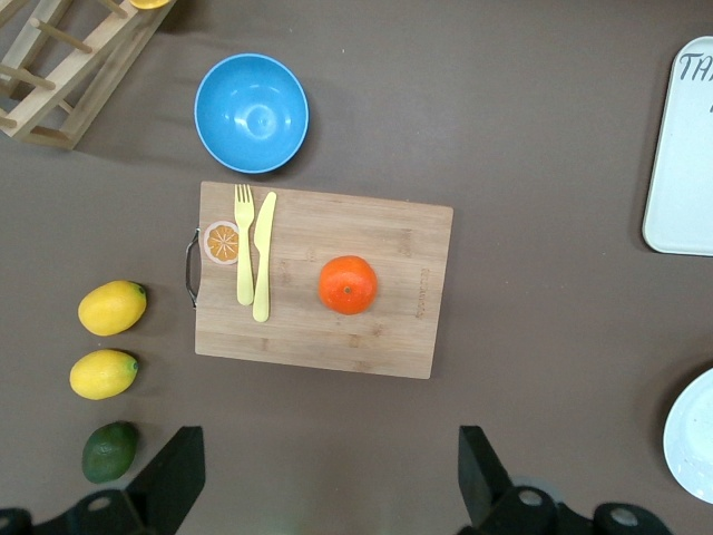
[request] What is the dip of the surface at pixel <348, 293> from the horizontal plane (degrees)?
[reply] 4
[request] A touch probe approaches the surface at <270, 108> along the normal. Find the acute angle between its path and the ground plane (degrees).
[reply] 78
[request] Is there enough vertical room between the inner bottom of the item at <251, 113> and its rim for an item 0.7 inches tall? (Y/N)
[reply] Y
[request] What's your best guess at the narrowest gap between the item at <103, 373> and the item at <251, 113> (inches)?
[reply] 11.4
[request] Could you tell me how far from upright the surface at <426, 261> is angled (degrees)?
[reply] 89
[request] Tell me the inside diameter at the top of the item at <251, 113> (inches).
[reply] 4.9
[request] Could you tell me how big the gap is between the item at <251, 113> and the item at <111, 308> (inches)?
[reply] 7.8
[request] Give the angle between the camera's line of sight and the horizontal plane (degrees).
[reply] 81
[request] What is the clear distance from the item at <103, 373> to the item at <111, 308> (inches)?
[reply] 1.1
